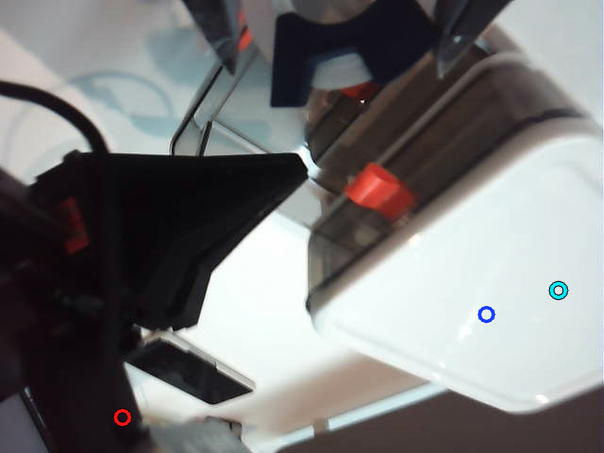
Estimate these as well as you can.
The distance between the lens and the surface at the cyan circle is 17.5 cm.
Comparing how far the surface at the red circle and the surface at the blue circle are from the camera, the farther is the surface at the blue circle.
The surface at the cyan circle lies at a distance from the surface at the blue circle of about 2.9 cm.
